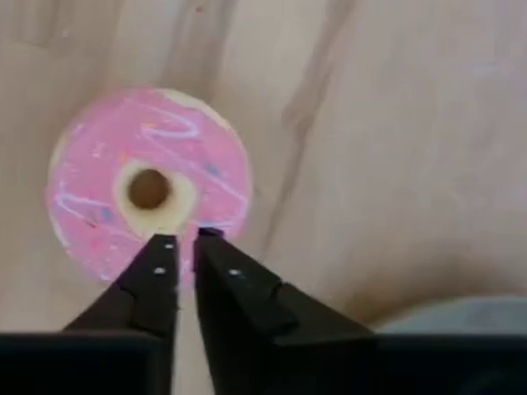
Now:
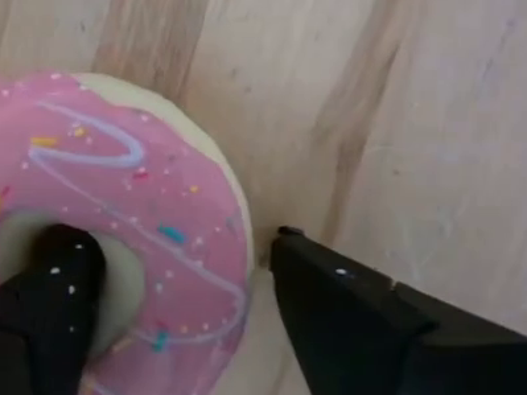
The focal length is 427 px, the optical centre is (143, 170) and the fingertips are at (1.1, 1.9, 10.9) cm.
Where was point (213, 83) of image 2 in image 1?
[229, 89]
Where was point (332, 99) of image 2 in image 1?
[294, 98]
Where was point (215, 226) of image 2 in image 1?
[234, 166]
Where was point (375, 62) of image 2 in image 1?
[319, 75]
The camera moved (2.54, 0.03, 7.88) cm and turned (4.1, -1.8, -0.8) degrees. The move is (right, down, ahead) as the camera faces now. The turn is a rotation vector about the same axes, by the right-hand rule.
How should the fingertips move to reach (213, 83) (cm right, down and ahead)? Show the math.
Match in image 1: (229, 89)
Lens distortion: small
Corrected for the turn = (229, 89) rotated by (-4.1, 1.8, 0.8) degrees = (243, 121)
Disparity in y = 121 - 83 = 38 px
Pixels from centre = 121 - 170 = -49 px
Depth = (focal length * move down - pixels from centre * move ahead) / disparity = (427 * 0.03 - (-49) * 7.88) / 38 = (12.81 - (-386.12)) / 38 = 398.93 / 38 = 10.5 cm
Right of the camera = (x - centre x) * depth / focal length = (213 - 143) * 10.5 / 427 = 1.7 cm
Down from the camera = (y - centre y) * depth / focal length = (83 - 170) * 10.5 / 427 = -2.1 cm
From the fingertips = (right, down, depth) - fingertips = (1.7, -2.1, 10.5) - (1.1, 1.9, 10.9) = (0.6, -4.0, -0.4) cm
Would the fingertips close on that exact spot? no
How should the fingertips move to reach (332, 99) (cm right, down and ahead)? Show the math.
Match in image 1: (294, 98)
Lens distortion: small
Corrected for the turn = (294, 98) rotated by (-4.1, 1.8, 0.8) degrees = (309, 131)
Disparity in y = 131 - 99 = 32 px
Pixels from centre = 131 - 170 = -39 px
Depth = (focal length * move down - pixels from centre * move ahead) / disparity = (427 * 0.03 - (-39) * 7.88) / 32 = (12.81 - (-307.32)) / 32 = 320.13 / 32 = 10.0 cm
Right of the camera = (x - centre x) * depth / focal length = (332 - 143) * 10.0 / 427 = 4.4 cm
Down from the camera = (y - centre y) * depth / focal length = (99 - 170) * 10.0 / 427 = -1.7 cm
From the fingertips = (right, down, depth) - fingertips = (4.4, -1.7, 10.0) - (1.1, 1.9, 10.9) = (3.3, -3.6, -0.9) cm
Would the fingertips close on that exact spot? no
